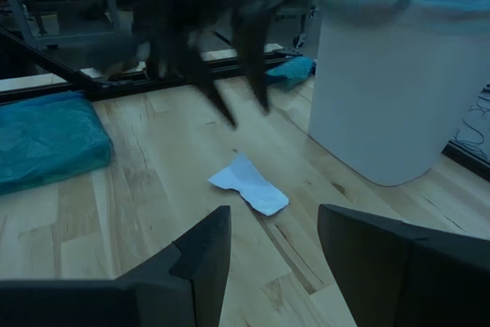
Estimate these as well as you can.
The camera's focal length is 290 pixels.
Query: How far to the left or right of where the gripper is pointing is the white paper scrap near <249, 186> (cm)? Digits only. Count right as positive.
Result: -0.6
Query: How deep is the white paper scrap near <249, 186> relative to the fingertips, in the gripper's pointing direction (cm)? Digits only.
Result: 28.4
